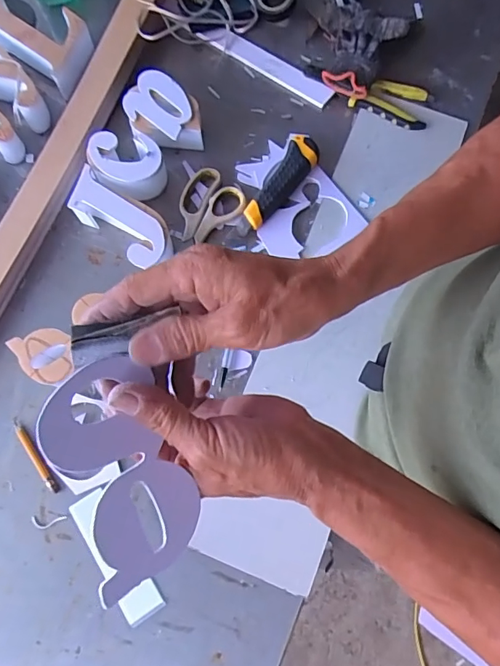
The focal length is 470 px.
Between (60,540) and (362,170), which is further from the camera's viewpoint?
(362,170)

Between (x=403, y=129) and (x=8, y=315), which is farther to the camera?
(x=403, y=129)

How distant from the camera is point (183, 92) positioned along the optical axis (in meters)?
0.57

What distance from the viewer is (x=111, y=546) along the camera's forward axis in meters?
0.26

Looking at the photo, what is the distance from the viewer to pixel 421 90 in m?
0.62

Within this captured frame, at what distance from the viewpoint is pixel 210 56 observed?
2.108 ft

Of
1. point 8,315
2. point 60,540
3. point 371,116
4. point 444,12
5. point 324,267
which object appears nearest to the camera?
point 324,267

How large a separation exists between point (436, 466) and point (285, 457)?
0.439 feet

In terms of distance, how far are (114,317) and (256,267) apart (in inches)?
3.52

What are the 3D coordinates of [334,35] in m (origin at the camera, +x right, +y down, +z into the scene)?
(0.114, -0.399, 0.630)

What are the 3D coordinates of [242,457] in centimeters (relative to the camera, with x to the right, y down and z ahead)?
(-0.4, 7.1, 26.8)

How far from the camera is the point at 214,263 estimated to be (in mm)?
259

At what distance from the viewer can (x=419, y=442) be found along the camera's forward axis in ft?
1.16

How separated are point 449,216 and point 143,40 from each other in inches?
19.31

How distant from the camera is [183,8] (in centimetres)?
64.1

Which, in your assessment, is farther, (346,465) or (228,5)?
(228,5)

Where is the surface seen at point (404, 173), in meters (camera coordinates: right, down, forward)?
(0.196, -0.203, 0.598)

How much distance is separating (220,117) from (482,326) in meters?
0.47

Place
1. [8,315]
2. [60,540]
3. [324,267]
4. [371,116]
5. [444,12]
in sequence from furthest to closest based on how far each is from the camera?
[444,12]
[371,116]
[8,315]
[60,540]
[324,267]

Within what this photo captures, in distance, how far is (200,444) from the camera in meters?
0.27

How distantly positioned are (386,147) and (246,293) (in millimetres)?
443

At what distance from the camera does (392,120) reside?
2.015 ft

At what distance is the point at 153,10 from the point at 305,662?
4.410ft
